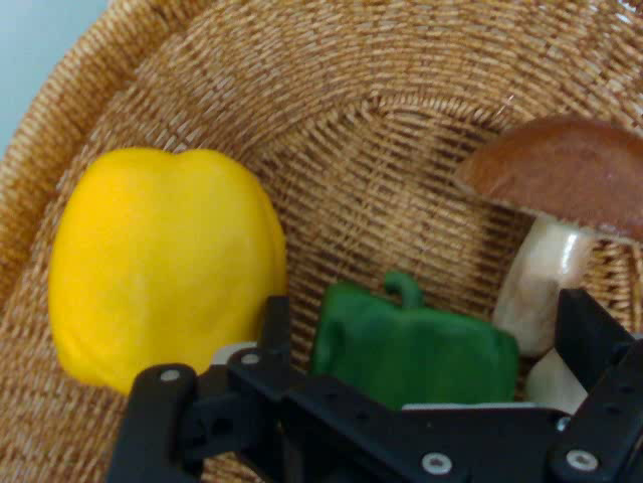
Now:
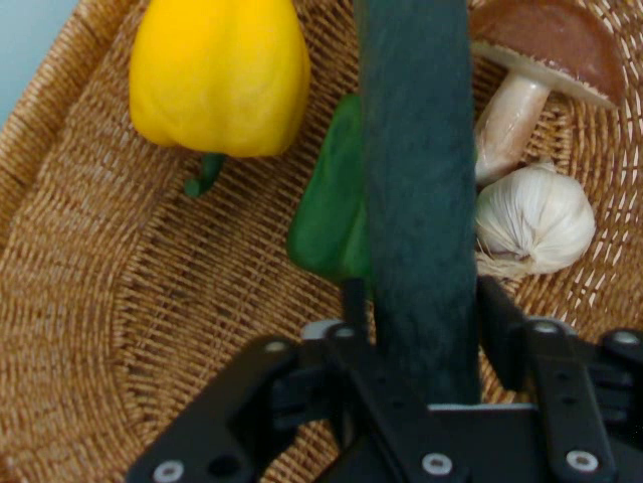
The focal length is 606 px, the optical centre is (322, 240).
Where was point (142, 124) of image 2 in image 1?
[71, 369]
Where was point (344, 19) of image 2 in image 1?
[320, 158]
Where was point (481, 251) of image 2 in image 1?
hidden
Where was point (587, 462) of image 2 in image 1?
on the gripper
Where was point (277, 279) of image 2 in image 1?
out of view
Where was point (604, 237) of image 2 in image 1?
out of view
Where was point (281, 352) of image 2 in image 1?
on the gripper
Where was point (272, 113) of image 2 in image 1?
[242, 329]
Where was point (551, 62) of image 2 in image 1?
[603, 226]
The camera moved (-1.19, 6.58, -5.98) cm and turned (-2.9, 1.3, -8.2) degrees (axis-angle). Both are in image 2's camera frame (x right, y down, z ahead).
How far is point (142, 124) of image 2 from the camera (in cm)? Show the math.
In image 1: (71, 369)
Lens distortion: small
Without the rotation = (71, 369) rotated by (2.9, -1.3, 8.2) degrees = (43, 300)
Shift in y = 300 − 124 = 176 px
Pixels from centre = 300 − 240 = 60 px
Depth = (focal length × move down − pixels from centre × move ahead) ÷ shift = (606 × 6.58 − 60 × (-5.98)) ÷ 176 = (3987.48 − (-358.8)) ÷ 176 = 4346.28 ÷ 176 = 24.7 cm
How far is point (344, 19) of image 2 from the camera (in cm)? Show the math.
In image 1: (320, 158)
Lens distortion: small
Without the rotation = (320, 158) rotated by (2.9, -1.3, 8.2) degrees = (320, 126)
Shift in y = 126 − 19 = 107 px
Pixels from centre = 126 − 240 = -114 px
Depth = (focal length × move down − pixels from centre × move ahead) ÷ shift = (606 × 6.58 − (-114) × (-5.98)) ÷ 107 = (3987.48 − 681.72) ÷ 107 = 3305.76 ÷ 107 = 30.9 cm
